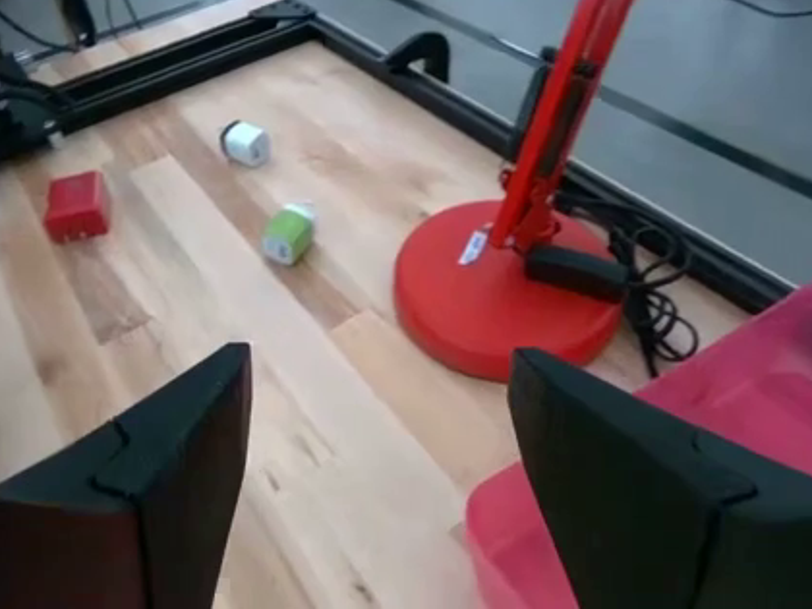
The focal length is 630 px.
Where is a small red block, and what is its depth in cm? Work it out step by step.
Position in the image: (76, 219)
Edges: (45, 213), (110, 200)
Size in the image = √((110 - 45)² + (213 - 200)²) = 66 px
Real size ≈ 5.1 cm
Depth = focal length · real size / size in the image = 630 · 5.1 / 66 = 48.7 cm
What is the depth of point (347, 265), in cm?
46.6
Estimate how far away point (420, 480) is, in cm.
34.2
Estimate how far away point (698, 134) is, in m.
2.06
